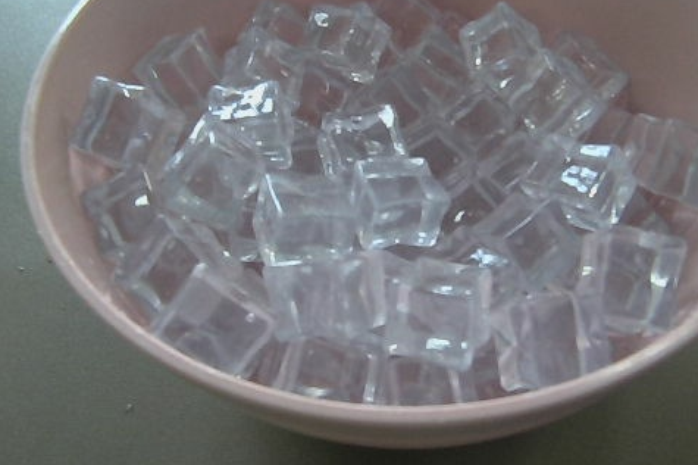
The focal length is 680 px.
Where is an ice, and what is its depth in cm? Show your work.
Position in the image: (400, 203)
Endpoints: (353, 203), (448, 203)
Size in pixels = 448 - 353 = 95 px
Real size ~ 2.9 cm
Distance from the camera = focal length * real size / size in pixels = 680 * 2.9 / 95 = 20.8 cm
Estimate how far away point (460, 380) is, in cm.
16.7
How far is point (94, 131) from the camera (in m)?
0.190
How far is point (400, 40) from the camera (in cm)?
25.0
